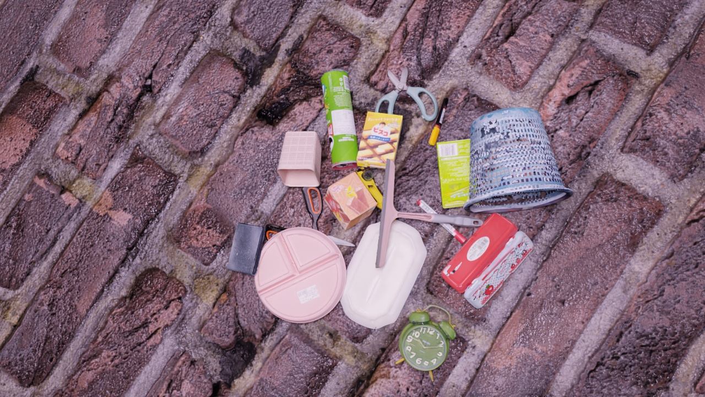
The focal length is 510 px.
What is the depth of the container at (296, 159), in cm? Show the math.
Opposite edges: (299, 131), (299, 187)
Real size ≈ 13.5 cm
Size in the image = 187 − 131 = 56 px
Depth = focal length × real size ÷ size in the image = 510 × 13.5 ÷ 56 = 122.9 cm
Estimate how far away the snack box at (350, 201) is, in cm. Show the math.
Opposite edges: (336, 181), (362, 220)
Real size ≈ 11.0 cm
Size in the image = √((362 − 336)² + (220 − 181)²) = 47 px
Depth = focal length × real size ÷ size in the image = 510 × 11.0 ÷ 47 = 119.4 cm
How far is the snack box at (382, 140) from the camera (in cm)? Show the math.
Opposite edges: (384, 113), (373, 167)
Real size ≈ 13.2 cm
Size in the image = √((384 − 373)² + (167 − 113)²) = 55 px
Depth = focal length × real size ÷ size in the image = 510 × 13.2 ÷ 55 = 122.4 cm
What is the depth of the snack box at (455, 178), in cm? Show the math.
Opposite edges: (452, 140), (459, 207)
Real size ≈ 15.6 cm
Size in the image = √((459 − 452)² + (207 − 140)²) = 67 px
Depth = focal length × real size ÷ size in the image = 510 × 15.6 ÷ 67 = 118.7 cm
